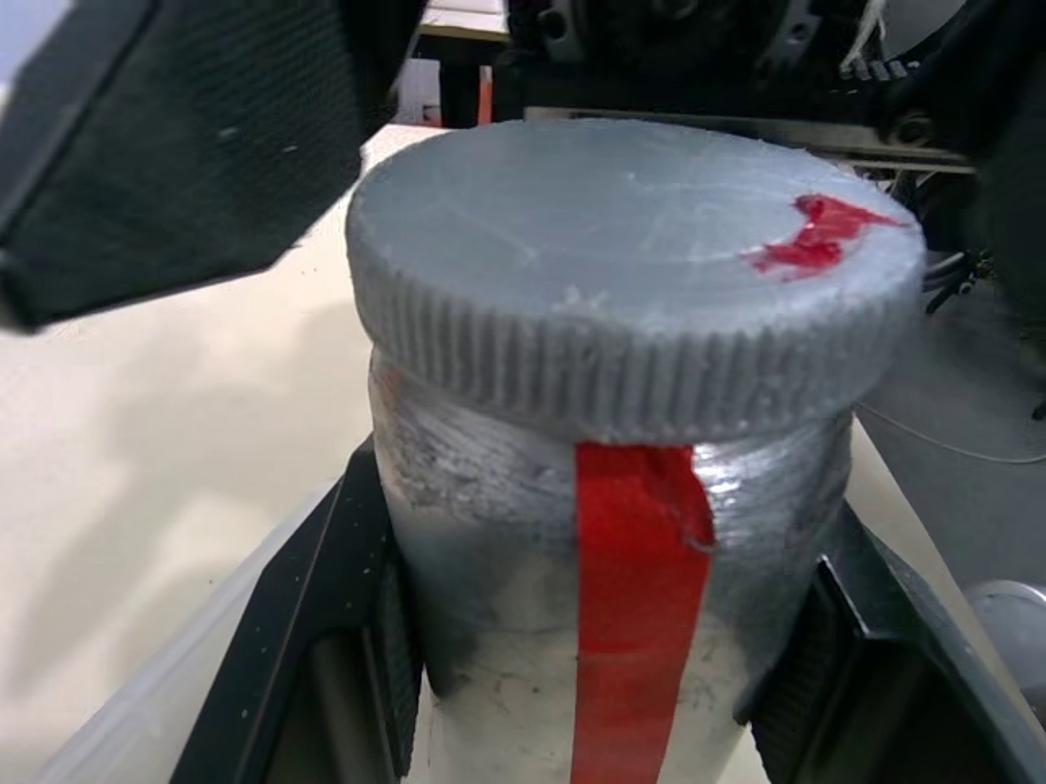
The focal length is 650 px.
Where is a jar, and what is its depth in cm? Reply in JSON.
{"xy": [620, 636], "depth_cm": 5.7}
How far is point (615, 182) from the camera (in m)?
0.063
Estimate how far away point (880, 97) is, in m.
0.082
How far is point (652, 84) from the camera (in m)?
0.089
